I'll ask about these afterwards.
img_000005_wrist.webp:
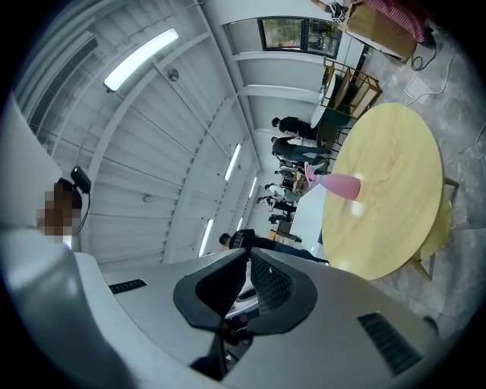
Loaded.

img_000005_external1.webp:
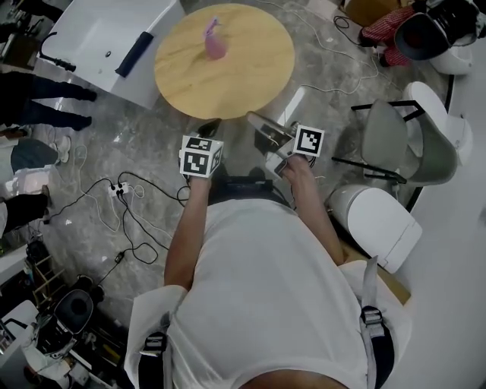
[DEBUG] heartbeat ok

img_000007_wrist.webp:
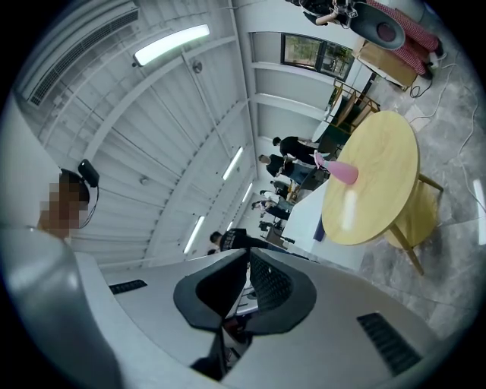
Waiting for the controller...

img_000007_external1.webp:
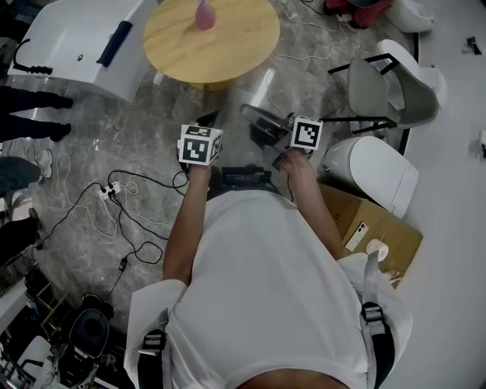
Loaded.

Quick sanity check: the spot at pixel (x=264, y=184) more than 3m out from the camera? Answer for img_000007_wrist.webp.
yes

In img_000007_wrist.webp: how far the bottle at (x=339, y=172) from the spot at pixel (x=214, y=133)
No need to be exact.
~2.4m

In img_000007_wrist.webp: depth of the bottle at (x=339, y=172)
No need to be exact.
~0.4m

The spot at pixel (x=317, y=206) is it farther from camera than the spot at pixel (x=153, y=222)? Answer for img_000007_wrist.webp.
no

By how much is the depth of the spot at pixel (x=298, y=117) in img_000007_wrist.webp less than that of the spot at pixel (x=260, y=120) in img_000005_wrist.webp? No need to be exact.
0.7m

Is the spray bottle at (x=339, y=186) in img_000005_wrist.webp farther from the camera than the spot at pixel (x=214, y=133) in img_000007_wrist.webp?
no

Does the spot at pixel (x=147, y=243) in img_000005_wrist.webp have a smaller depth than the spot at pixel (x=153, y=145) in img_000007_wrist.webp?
no

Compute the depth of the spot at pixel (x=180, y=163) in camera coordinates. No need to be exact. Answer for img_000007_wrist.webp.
~1.9m

